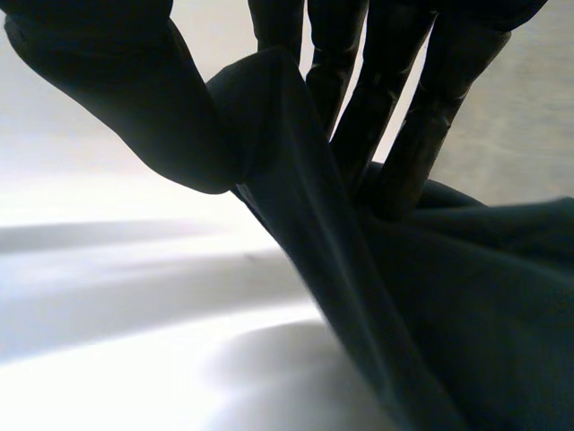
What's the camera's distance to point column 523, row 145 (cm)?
65.7

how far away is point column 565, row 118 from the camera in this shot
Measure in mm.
597

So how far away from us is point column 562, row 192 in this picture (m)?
0.606

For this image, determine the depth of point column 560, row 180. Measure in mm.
609

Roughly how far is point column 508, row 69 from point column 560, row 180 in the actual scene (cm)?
23.5

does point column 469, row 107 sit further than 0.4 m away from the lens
yes

